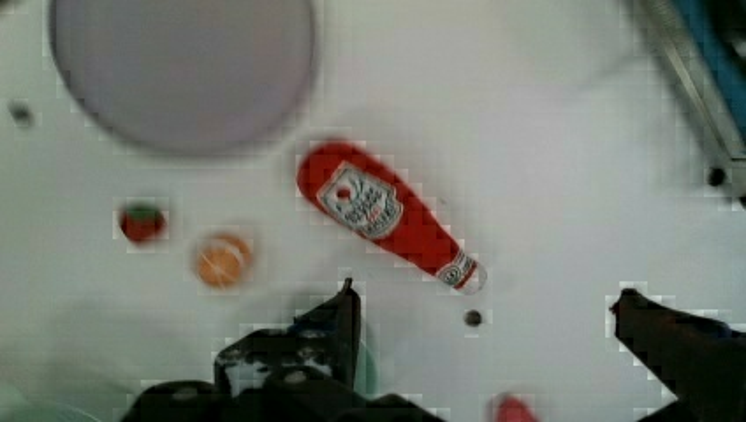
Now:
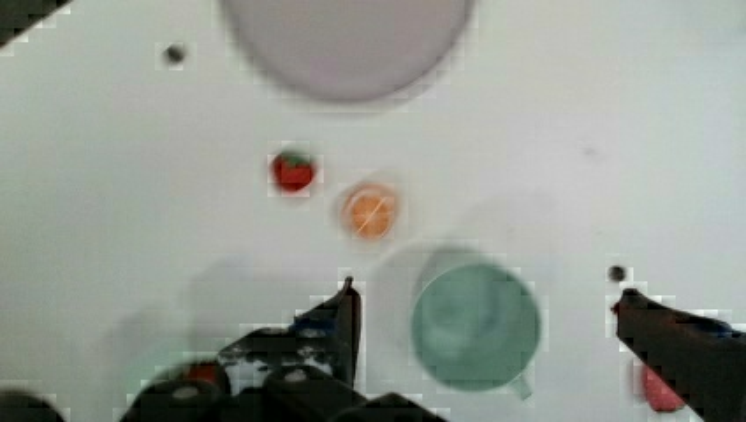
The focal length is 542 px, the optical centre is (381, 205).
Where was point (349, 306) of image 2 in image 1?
on the gripper
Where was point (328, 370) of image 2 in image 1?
on the gripper
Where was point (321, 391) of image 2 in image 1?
on the gripper
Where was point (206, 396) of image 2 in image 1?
on the gripper
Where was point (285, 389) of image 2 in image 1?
on the gripper
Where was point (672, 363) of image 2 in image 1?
on the gripper
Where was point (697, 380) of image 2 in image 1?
on the gripper
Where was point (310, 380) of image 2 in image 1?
on the gripper
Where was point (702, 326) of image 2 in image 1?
on the gripper
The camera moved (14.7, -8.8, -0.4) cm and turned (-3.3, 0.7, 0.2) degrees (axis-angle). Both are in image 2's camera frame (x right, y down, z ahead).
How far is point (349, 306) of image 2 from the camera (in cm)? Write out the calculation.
Same point in image 1: it moves with the camera, so can't triangulate
Depth ≈ 14.0 cm
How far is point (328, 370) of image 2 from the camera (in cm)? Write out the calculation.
Same point in image 1: it moves with the camera, so can't triangulate
Depth ≈ 10.8 cm
